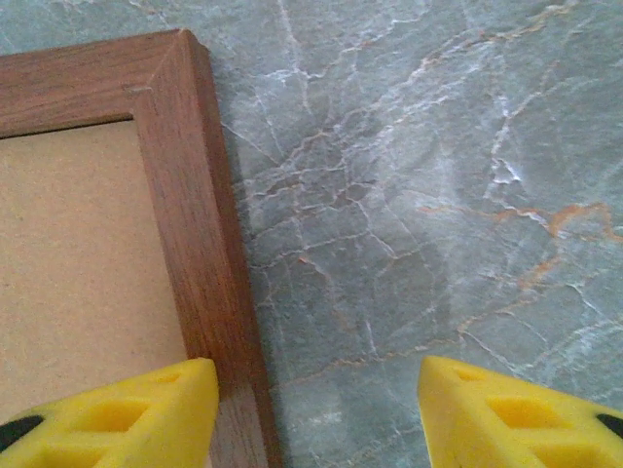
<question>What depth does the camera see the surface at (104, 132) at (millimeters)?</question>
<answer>Its depth is about 95 mm.</answer>
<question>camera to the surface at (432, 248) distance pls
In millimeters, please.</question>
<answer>Close to 102 mm.</answer>
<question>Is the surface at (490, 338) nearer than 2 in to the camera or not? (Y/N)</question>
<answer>N.</answer>
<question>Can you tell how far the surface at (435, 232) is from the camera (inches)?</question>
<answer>4.0 in from the camera.</answer>
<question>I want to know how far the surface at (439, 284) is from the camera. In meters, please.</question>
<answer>Close to 0.104 m.</answer>
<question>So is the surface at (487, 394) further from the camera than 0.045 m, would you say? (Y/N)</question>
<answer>Y.</answer>
